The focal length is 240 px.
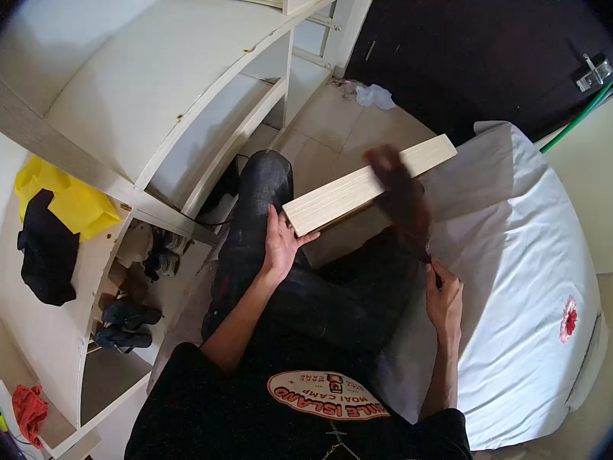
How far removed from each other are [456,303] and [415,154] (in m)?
0.321

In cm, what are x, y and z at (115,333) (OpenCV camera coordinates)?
(-66.3, 35.8, 55.7)

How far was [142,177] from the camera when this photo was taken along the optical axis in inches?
10.96

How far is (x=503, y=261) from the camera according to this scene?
37.5 cm

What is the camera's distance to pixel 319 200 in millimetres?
422

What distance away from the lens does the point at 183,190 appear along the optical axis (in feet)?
1.723

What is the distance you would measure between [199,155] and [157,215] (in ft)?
0.770

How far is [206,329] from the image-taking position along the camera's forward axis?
404 millimetres

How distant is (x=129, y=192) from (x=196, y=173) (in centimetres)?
28.6

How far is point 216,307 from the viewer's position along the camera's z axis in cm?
41.4

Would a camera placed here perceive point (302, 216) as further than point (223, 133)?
No

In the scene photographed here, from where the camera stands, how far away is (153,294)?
69.4cm

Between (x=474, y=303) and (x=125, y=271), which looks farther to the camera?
(x=125, y=271)

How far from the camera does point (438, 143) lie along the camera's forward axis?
19.08 inches

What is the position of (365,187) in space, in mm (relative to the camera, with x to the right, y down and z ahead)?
(113, -81, 433)

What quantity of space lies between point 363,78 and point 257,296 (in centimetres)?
119.8

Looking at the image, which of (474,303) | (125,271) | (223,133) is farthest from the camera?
(125,271)

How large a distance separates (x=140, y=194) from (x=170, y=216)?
0.426 feet

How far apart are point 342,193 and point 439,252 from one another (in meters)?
0.333

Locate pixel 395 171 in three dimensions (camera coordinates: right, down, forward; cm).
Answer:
(17.0, -11.2, 42.1)

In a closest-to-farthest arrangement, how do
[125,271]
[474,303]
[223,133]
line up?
[474,303]
[223,133]
[125,271]

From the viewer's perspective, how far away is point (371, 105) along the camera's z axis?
1028 mm
